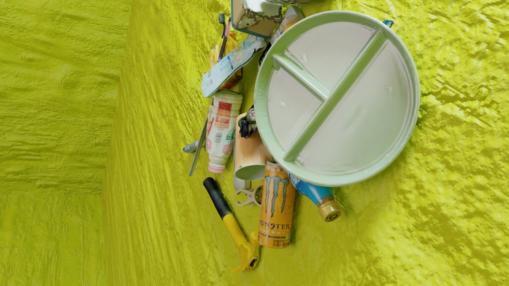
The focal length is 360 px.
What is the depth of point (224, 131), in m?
0.831
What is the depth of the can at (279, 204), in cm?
63.8
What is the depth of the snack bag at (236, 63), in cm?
78.9
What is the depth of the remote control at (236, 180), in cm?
81.5
